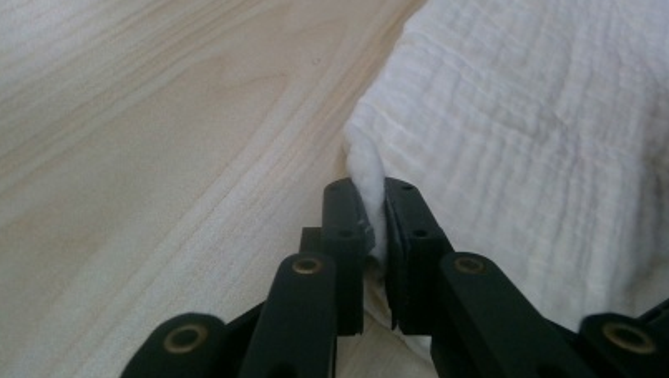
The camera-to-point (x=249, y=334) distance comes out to 6.5 cm.
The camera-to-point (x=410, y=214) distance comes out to 8.0 cm.
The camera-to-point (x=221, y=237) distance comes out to 10.4 cm.
